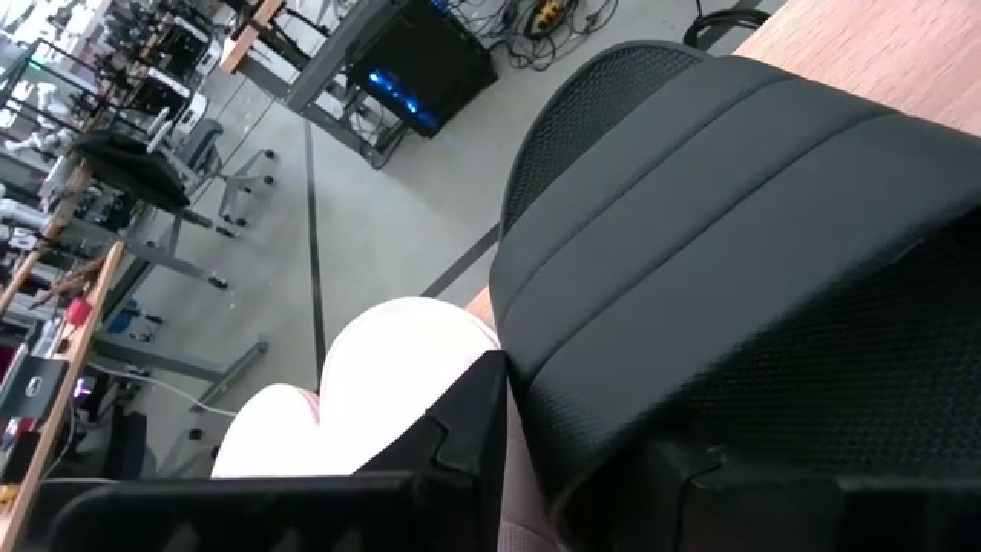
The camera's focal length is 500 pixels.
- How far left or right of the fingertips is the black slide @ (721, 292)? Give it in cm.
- The TCP must translate sideways to align with the black slide @ (721, 292), by 2.6 cm right.
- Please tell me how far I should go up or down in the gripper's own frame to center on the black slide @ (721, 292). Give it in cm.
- In the end effector frame, the vertical misalignment between the approach axis and the black slide @ (721, 292) is 2.7 cm up.
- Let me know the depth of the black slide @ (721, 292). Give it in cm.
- Along the camera's viewing axis, the black slide @ (721, 292) is 7.8 cm out.
